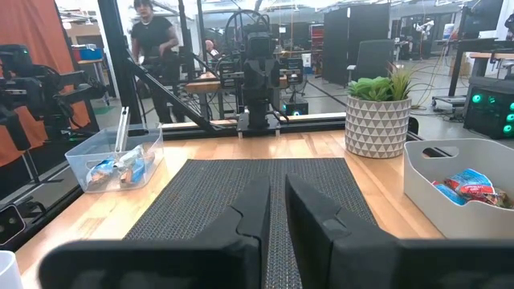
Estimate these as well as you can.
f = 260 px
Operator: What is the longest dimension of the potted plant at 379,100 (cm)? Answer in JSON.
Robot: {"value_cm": 17.4}
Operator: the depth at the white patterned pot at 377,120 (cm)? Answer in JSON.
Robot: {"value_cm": 53.0}
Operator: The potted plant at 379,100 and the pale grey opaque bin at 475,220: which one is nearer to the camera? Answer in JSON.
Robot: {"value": "pale grey opaque bin"}
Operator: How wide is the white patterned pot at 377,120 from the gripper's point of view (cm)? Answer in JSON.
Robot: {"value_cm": 12.5}
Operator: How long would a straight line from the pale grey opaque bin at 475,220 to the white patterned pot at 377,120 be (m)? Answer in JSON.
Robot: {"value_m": 0.285}
